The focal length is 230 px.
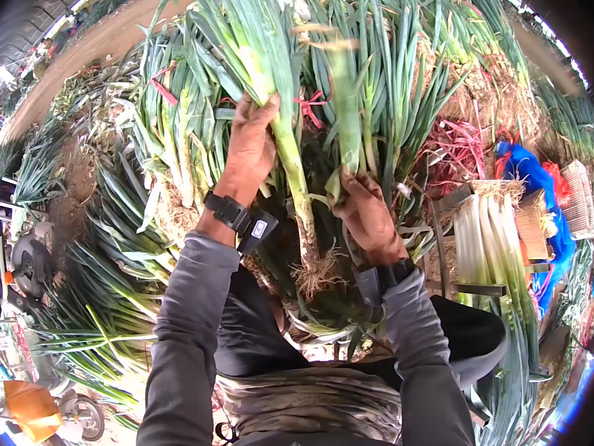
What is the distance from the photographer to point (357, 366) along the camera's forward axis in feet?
1.622

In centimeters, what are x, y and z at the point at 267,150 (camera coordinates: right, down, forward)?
(-4.5, -11.3, 34.2)

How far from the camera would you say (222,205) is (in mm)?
299

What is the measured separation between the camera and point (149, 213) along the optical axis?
2.257 ft

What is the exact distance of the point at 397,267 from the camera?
32.3 centimetres

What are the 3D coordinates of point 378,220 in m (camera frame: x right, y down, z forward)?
(0.121, -0.004, 0.326)

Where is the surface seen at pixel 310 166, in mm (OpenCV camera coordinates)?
(50, -196, 781)

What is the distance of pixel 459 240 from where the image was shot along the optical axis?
564 mm

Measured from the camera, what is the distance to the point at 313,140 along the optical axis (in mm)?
832

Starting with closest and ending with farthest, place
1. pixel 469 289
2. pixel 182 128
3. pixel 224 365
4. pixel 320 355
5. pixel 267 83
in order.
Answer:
1. pixel 267 83
2. pixel 224 365
3. pixel 469 289
4. pixel 182 128
5. pixel 320 355

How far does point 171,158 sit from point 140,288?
0.555 metres

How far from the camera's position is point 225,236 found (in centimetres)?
30.6

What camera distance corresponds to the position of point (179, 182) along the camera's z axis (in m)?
0.598

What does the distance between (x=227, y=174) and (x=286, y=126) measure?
11.9cm

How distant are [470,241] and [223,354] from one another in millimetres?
669

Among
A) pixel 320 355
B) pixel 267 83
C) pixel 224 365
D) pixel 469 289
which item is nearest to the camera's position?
pixel 267 83

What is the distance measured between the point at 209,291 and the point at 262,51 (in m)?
0.354

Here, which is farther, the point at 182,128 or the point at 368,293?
the point at 182,128

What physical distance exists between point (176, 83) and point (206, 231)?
583 mm

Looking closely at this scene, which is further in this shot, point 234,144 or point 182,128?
point 182,128

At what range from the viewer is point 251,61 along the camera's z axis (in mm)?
279

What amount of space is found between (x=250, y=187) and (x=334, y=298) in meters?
0.478

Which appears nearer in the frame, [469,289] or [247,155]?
[247,155]
